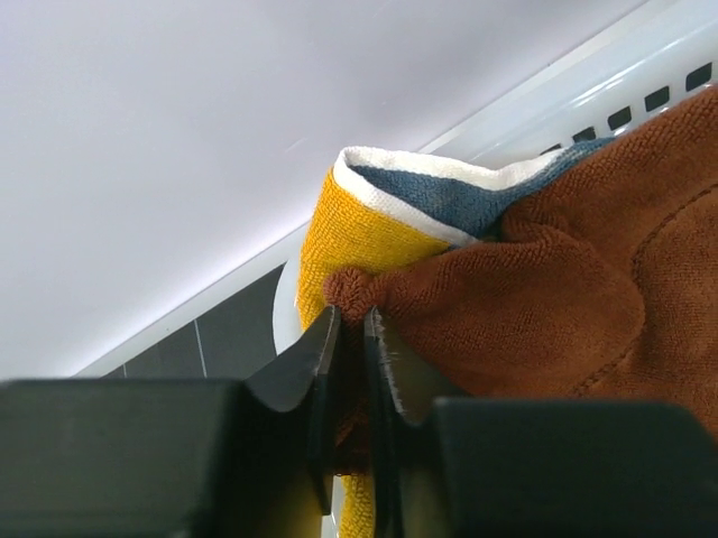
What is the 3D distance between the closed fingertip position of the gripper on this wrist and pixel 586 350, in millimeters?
88

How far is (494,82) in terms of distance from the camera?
236 millimetres

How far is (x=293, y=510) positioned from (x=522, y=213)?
112mm

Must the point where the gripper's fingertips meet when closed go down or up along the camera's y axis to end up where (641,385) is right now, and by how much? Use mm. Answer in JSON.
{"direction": "down", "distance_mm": 27}

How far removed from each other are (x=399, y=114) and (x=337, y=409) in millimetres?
177

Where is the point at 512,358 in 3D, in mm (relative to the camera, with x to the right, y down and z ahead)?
(53, 32, 154)

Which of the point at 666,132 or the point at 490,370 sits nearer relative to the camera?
the point at 666,132

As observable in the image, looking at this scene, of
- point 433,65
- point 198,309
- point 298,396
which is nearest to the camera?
point 298,396

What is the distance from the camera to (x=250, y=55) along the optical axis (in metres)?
0.179

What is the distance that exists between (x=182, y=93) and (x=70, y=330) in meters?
0.272

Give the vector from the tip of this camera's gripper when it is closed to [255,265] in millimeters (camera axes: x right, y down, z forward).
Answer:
(-76, -21, 179)

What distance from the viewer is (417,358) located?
10.0cm

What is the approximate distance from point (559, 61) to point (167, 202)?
0.226 m

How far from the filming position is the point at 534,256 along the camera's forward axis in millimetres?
140

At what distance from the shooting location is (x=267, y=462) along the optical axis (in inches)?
1.89

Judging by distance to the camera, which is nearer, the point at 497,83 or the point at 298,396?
the point at 298,396

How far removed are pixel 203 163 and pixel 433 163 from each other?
0.472 ft

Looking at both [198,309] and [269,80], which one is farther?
[198,309]

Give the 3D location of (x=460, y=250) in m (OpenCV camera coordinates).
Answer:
(0.032, -0.006, 0.139)

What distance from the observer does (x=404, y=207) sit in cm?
13.0

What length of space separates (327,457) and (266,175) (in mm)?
197

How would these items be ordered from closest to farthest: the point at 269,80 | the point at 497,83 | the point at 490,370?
1. the point at 490,370
2. the point at 269,80
3. the point at 497,83

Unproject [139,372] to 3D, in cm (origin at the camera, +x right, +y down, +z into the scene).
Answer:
(-20.0, 9.4, 39.4)

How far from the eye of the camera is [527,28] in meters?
0.211

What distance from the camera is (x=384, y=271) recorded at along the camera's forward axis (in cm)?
14.2

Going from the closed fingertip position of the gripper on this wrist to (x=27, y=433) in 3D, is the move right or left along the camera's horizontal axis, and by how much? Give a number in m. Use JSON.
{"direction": "left", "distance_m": 0.021}

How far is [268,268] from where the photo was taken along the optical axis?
12.82 inches
